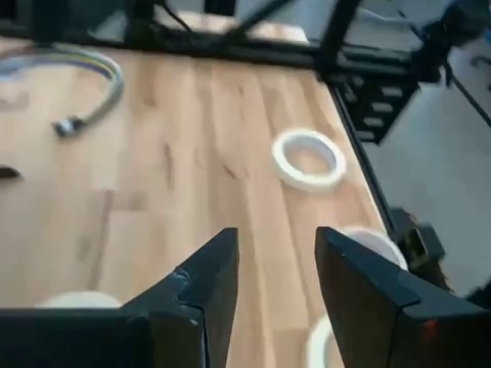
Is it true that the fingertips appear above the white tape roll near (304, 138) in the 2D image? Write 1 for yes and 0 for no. 0
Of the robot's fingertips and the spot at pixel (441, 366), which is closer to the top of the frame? the robot's fingertips
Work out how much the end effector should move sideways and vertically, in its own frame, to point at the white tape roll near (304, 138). 76 millimeters right; 52 millimeters down
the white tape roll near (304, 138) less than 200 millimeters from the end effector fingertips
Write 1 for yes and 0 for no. 0
